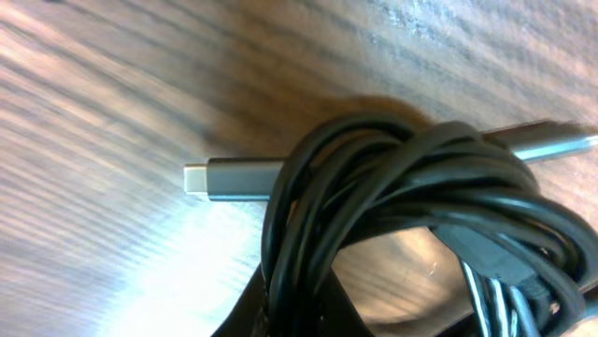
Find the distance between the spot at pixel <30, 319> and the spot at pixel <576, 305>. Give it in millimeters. 194 millimetres
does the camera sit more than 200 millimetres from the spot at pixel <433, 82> nope
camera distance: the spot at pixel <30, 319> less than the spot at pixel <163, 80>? nope
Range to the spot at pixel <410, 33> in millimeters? 78 millimetres
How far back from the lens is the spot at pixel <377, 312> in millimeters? 123 millimetres
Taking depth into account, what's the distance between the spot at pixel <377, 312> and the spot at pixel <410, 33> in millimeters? 103 millimetres
